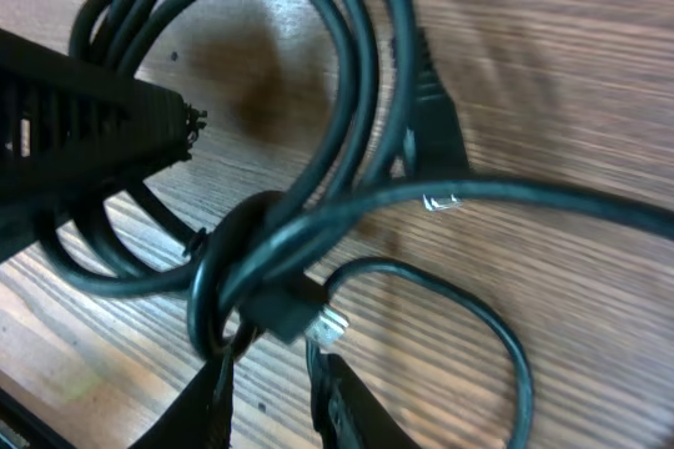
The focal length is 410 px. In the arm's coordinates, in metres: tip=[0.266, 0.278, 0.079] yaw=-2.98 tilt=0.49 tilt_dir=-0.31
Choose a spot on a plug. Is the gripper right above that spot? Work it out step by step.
Plug: pixel (288, 309)
Spot straight below the gripper: (314, 328)
Error right in the image ≈ -0.005 m
Error up in the image ≈ 0.008 m
Image right, in the arm's axes = (cos(yaw), sin(yaw)) = (cos(-2.98), sin(-2.98)) = (-0.987, -0.161)
Image up, in the arm's axes = (-sin(yaw), cos(yaw)) = (0.161, -0.987)
Move = error right · image right + error up · image up = -0.005 · (-0.987, -0.161) + 0.008 · (0.161, -0.987) = (0.006, -0.007) m
New position = tip + move = (0.266, 0.278) + (0.006, -0.007) = (0.272, 0.271) m
Length of the move = √(0.006² + (-0.007)²) = 0.009 m
Lined up (within 0.02 m)? 0.009 < 0.02, so yes
